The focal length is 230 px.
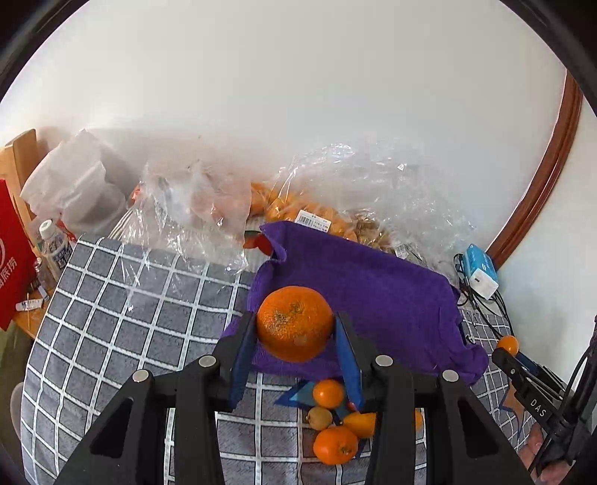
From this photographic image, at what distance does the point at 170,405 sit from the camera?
6.1 cm

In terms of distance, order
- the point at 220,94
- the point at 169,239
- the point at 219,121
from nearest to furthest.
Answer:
the point at 169,239 → the point at 220,94 → the point at 219,121

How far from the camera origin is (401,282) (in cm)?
36.8

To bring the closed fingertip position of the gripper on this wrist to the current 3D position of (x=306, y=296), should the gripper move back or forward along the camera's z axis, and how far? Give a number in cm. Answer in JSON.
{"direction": "back", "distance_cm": 1.9}

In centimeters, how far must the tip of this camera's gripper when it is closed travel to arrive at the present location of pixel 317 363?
10.0

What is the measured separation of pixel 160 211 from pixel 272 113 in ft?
0.835

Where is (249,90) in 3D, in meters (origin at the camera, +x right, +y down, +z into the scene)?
(-0.079, -0.293, 0.315)

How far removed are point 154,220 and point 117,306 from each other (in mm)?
122

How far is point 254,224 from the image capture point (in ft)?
1.265

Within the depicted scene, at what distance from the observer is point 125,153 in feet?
1.211

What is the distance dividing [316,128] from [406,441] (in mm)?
433

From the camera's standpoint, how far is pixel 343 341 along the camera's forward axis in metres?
0.097

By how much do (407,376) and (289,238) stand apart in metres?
0.284

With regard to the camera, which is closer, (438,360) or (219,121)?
(438,360)

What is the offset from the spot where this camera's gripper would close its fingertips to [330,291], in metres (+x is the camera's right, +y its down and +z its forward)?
(0.049, 0.010, 0.184)

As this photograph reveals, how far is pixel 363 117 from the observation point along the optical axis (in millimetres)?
348

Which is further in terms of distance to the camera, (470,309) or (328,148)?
(470,309)

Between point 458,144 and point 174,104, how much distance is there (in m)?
0.588

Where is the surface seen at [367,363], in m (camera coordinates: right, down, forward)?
(0.027, 0.039, 0.075)

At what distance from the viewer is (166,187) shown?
0.899ft

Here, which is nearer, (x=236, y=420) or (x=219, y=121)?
(x=236, y=420)

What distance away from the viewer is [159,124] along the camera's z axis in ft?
1.113

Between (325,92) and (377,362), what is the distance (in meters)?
0.409

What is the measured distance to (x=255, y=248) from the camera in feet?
1.123

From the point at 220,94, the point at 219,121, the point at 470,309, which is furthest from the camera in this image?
the point at 470,309

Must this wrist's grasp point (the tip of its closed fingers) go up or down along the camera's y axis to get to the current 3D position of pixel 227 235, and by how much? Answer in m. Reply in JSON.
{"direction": "up", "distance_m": 0.064}

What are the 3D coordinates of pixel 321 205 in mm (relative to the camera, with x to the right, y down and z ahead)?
(48, -94, 398)
